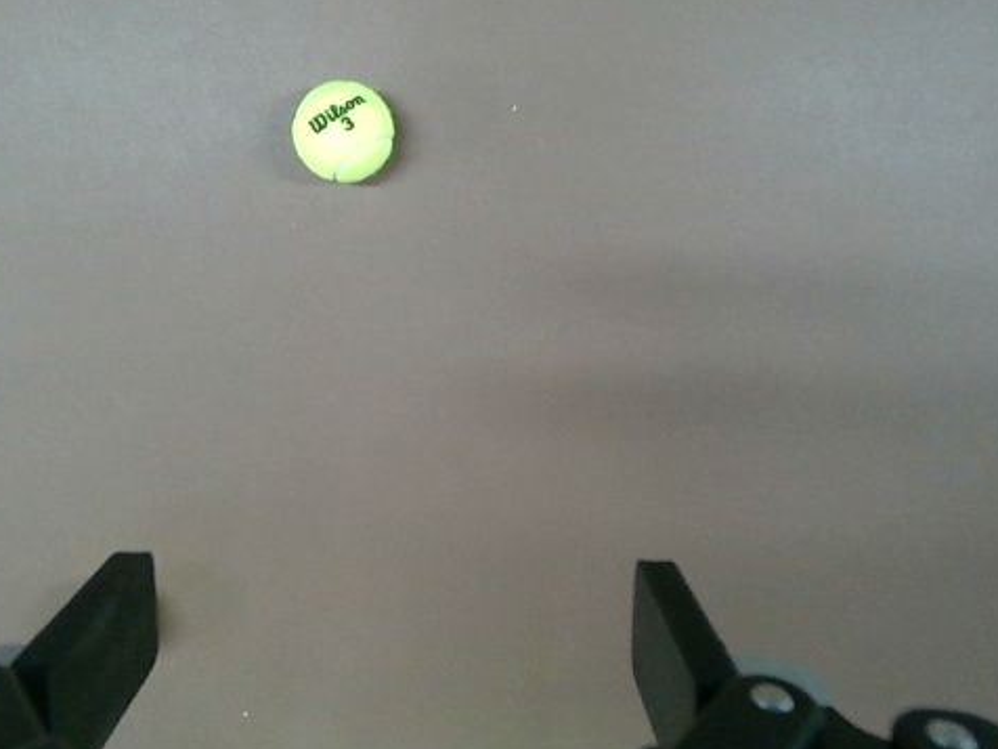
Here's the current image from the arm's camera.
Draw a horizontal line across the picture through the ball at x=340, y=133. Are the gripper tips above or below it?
In the picture, the gripper tips are below the ball at x=340, y=133.

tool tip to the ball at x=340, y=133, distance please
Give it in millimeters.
It's 412 millimetres.

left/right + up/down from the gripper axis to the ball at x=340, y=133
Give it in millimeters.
Move 60 millimetres to the left and 138 millimetres up.

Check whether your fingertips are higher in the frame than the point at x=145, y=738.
Yes.

